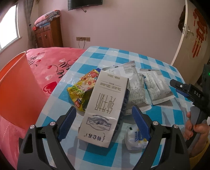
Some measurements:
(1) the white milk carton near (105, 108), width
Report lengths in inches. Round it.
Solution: 2 inches
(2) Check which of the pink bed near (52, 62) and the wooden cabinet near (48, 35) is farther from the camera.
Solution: the wooden cabinet
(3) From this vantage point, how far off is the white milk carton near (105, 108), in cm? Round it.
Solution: 12 centimetres
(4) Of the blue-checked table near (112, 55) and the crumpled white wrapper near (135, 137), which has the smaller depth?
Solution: the crumpled white wrapper
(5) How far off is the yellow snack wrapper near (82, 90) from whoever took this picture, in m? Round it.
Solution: 0.17 metres
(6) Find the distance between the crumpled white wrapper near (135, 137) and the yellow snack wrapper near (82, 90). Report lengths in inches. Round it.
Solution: 6 inches
